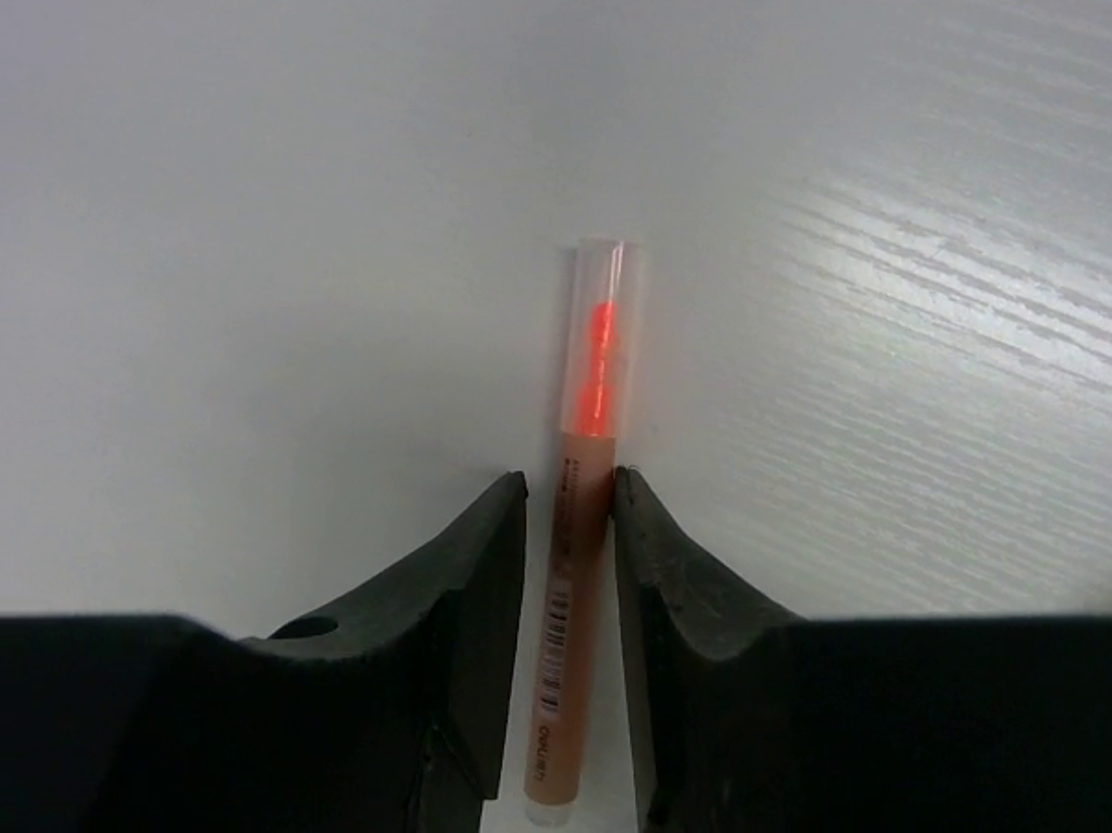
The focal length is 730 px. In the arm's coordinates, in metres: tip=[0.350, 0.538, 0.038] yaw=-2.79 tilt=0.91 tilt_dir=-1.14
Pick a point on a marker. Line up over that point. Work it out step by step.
Marker: at (604, 268)
Spot straight below the gripper: (569, 489)
Offset right in the image ~ 0.008 m
Offset up in the image ~ 0.045 m
Image right, in the arm's axes = (cos(yaw), sin(yaw)) = (cos(-2.79), sin(-2.79)) = (-0.939, -0.344)
Image up, in the arm's axes = (-sin(yaw), cos(yaw)) = (0.344, -0.939)
Move = offset right * image right + offset up * image up = 0.008 * (-0.939, -0.344) + 0.045 * (0.344, -0.939) = (0.008, -0.045) m
Target = tip + move = (0.350, 0.538) + (0.008, -0.045) = (0.358, 0.493) m
Distance to move = sqrt(0.008**2 + (-0.045)**2) = 0.046 m
Lined up before the move (within 0.02 m)? 0.046 >= 0.02, so no
